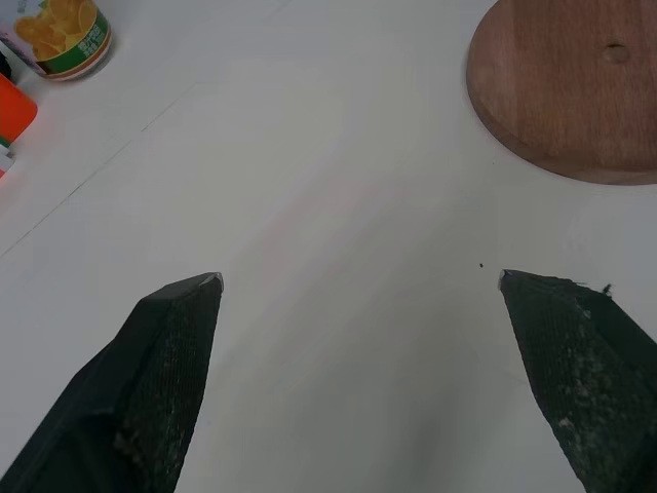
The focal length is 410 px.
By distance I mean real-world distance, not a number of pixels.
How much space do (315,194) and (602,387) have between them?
16.3 cm

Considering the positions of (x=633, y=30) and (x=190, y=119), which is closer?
(x=633, y=30)

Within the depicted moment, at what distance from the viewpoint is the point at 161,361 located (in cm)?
6.7

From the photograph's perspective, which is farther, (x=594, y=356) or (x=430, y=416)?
(x=430, y=416)

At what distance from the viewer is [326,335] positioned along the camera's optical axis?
0.18 m

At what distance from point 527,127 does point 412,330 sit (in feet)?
0.37

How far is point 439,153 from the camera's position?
0.675 ft

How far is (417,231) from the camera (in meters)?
0.19

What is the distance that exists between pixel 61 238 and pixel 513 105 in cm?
26.3

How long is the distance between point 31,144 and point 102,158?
2.65 inches

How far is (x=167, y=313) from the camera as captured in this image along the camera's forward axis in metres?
0.07

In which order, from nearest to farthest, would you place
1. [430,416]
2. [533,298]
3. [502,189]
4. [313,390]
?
[533,298], [430,416], [313,390], [502,189]

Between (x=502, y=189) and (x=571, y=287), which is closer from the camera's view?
(x=571, y=287)

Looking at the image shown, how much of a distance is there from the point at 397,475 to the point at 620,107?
188mm

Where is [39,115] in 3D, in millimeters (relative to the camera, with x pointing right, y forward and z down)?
(-209, 291, -96)

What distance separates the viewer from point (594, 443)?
0.07 m

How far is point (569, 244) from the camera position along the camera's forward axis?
0.573ft

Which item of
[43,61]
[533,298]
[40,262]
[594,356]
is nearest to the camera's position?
[594,356]

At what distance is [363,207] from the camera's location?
20.3 centimetres

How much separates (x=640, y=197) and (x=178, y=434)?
204 mm

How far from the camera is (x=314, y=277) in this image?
193 millimetres

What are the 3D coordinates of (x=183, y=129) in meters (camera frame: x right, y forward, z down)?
(-0.091, 0.253, -0.074)

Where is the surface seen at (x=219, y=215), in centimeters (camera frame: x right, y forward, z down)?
(-5.9, 22.0, -1.8)
